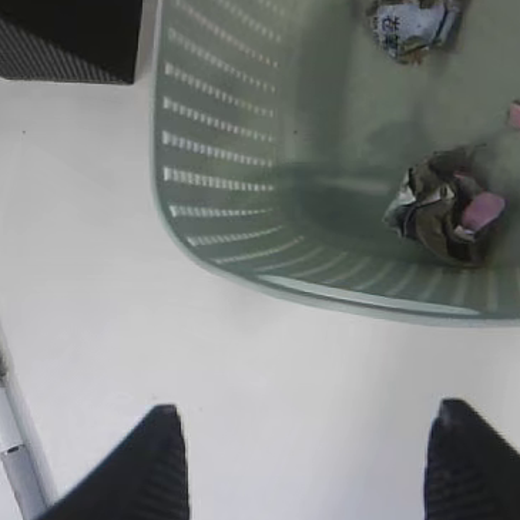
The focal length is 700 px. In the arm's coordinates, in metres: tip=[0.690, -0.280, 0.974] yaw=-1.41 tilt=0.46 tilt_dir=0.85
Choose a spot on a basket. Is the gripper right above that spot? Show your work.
Basket: at (419, 295)
Going straight down, the gripper lands at: (419, 304)
Offset right in the picture ≈ 0.008 m
Offset up in the picture ≈ 0.011 m
Picture right, in the arm's axes = (cos(yaw), sin(yaw)) = (cos(-1.41), sin(-1.41)) = (0.160, -0.987)
Picture up, in the arm's axes = (-sin(yaw), cos(yaw)) = (0.987, 0.160)
Move = offset right × picture right + offset up × picture up = 0.008 × (0.160, -0.987) + 0.011 × (0.987, 0.160) = (0.012, -0.006) m
Goal = tip + move = (0.690, -0.280) + (0.012, -0.006) = (0.702, -0.286) m
Length of the move = √(0.012² + (-0.006)²) = 0.013 m
Lined up (within 0.02 m)? 0.013 < 0.02, so yes
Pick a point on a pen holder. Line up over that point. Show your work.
Pen holder: at (6, 9)
Going straight down, the gripper lands at: (419, 304)
Offset right in the picture ≈ -0.133 m
Offset up in the picture ≈ 0.108 m
Picture right, in the arm's axes = (cos(yaw), sin(yaw)) = (cos(-1.41), sin(-1.41)) = (0.160, -0.987)
Picture up, in the arm's axes = (-sin(yaw), cos(yaw)) = (0.987, 0.160)
Move = offset right × picture right + offset up × picture up = -0.133 × (0.160, -0.987) + 0.108 × (0.987, 0.160) = (0.085, 0.149) m
Goal = tip + move = (0.690, -0.280) + (0.085, 0.149) = (0.775, -0.131) m
Length of the move = √(0.085² + 0.149²) = 0.172 m
Lined up before moving (within 0.02 m)? 0.172 ≥ 0.02, so no
